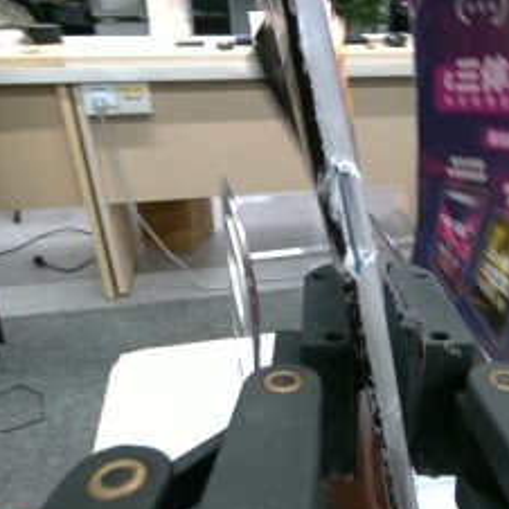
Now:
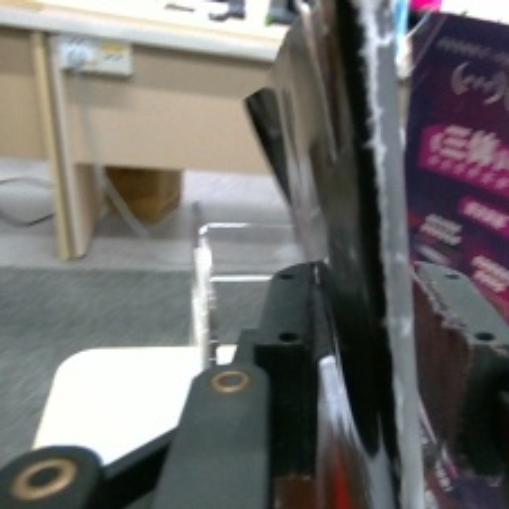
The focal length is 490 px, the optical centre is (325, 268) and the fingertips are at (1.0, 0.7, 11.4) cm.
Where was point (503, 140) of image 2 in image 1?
out of view
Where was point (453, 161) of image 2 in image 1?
[468, 95]
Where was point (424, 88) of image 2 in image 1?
[429, 31]
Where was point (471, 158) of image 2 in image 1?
[485, 87]
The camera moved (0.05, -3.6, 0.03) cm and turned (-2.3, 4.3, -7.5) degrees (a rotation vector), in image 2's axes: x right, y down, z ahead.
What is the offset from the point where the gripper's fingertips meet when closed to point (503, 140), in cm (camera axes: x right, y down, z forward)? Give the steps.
In image 1: out of view, so can't triangulate
Estimated depth ≈ 23.2 cm
Right of the camera = (x - centre x) × depth / focal length = (503 - 325) × 23.2 / 490 = 8.4 cm
Down from the camera = (y - centre y) × depth / focal length = (140 - 268) × 23.2 / 490 = -6.1 cm
From the fingertips = (right, down, depth) - fingertips = (8.4, -6.1, 23.2) - (1.0, 0.7, 11.4) = (7.4, -6.8, 11.8) cm
Would closing now pinch that exact spot? no
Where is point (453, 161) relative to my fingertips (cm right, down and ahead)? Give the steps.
In image 1: (468, 95)
Lens distortion: small
Corrected for the turn = (468, 95) rotated by (2.3, -4.3, 7.5) degrees = (453, 94)
Disparity in y = 94 - 161 = -67 px
Pixels from centre = 94 - 268 = -174 px
Depth = (focal length × move down - pixels from centre × move ahead) / disparity = (490 × (-3.6) - (-174) × 0.03) / (-67) = (-1764 - (-5.22)) / (-67) = -1758.78 / (-67) = 26.3 cm
Right of the camera = (x - centre x) × depth / focal length = (453 - 325) × 26.3 / 490 = 6.9 cm
Down from the camera = (y - centre y) × depth / focal length = (161 - 268) × 26.3 / 490 = -5.7 cm
From the fingertips = (right, down, depth) - fingertips = (6.9, -5.7, 26.3) - (1.0, 0.7, 11.4) = (5.9, -6.4, 14.9) cm
Would closing now pinch that exact spot? no
